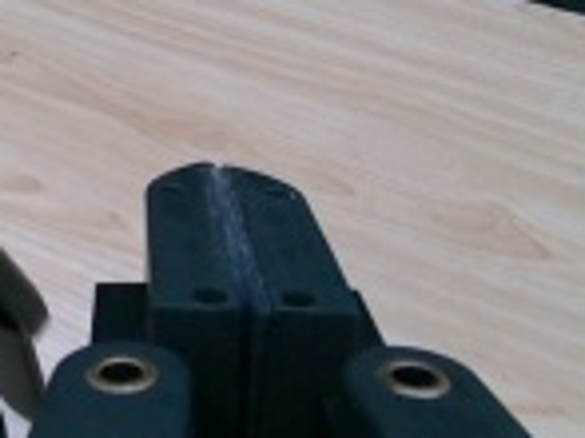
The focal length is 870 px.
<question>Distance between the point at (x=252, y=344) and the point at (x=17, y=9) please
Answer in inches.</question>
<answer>About 14in</answer>
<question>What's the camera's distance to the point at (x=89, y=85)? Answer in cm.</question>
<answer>About 35cm</answer>
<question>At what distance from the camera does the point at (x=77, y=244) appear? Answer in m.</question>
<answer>About 0.28m</answer>
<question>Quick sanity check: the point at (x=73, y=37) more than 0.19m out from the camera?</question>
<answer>Yes</answer>
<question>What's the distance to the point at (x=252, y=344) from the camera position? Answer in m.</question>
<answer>About 0.08m</answer>
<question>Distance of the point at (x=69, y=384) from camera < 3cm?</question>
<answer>No</answer>
